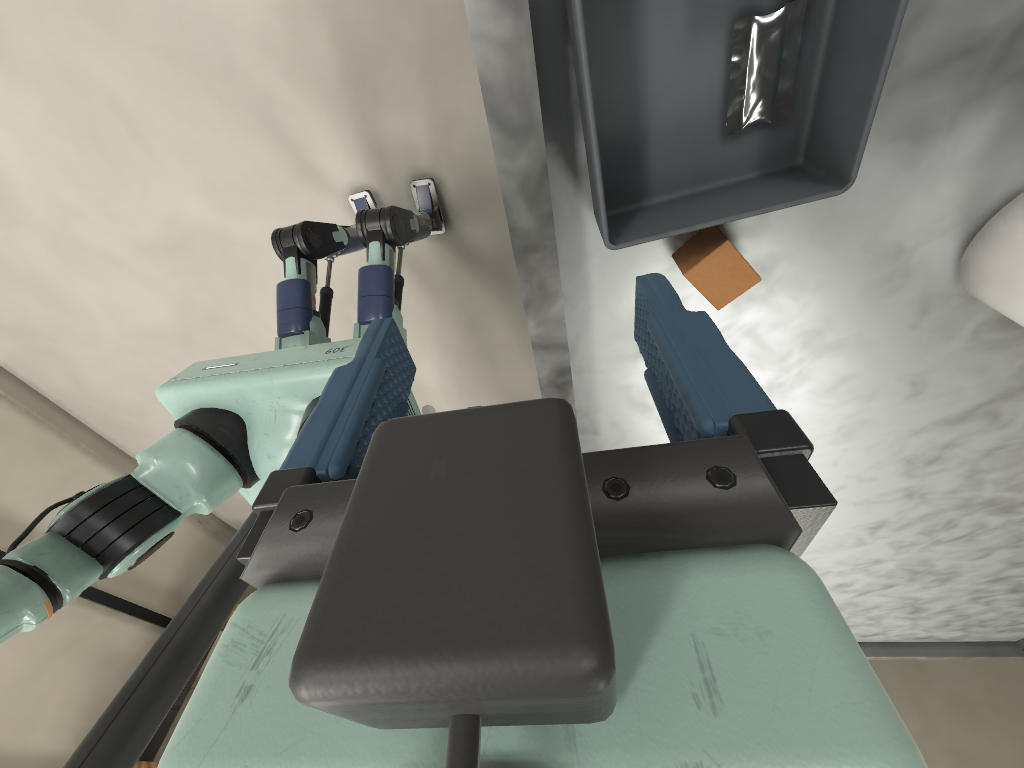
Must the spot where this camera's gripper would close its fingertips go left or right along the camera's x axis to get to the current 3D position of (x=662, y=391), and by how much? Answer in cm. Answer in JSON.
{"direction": "right", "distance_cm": 4.8}

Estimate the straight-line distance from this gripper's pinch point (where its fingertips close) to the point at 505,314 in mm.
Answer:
1305

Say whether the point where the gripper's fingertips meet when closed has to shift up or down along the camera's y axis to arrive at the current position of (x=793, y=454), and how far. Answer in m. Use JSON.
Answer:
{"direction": "down", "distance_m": 0.038}

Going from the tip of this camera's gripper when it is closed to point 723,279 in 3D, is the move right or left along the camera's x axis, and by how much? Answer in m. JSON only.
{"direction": "right", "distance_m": 0.196}

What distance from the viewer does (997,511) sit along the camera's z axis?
68.8 cm

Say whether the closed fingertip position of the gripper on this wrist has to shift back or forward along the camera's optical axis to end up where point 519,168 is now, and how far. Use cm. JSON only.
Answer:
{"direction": "forward", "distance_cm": 14.7}

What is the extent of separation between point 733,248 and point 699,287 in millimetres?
42

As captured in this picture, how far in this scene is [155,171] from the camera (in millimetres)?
1143

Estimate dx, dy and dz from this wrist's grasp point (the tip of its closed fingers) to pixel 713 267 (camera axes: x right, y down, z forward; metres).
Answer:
(0.183, -0.083, 0.192)

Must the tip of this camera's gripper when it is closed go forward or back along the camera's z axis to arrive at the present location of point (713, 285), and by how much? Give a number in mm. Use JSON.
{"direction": "forward", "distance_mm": 204}

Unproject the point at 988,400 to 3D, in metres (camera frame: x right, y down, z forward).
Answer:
(0.634, 0.022, 0.506)

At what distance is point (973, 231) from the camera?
361 mm

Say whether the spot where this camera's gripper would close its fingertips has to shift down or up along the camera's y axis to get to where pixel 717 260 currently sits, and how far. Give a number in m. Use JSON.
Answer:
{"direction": "up", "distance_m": 0.088}

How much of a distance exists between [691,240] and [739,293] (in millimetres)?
69

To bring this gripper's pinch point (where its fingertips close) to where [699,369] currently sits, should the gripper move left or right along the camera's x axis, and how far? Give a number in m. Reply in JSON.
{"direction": "right", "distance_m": 0.047}

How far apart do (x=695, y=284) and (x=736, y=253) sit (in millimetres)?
40

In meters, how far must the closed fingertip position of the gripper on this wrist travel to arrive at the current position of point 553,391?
0.319

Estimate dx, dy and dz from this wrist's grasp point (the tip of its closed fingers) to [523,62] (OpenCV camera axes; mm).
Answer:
(6, -196, 103)

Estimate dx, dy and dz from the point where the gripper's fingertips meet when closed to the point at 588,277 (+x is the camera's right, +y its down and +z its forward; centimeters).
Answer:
(8.0, -9.1, 25.2)

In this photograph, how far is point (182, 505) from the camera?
1.815 feet
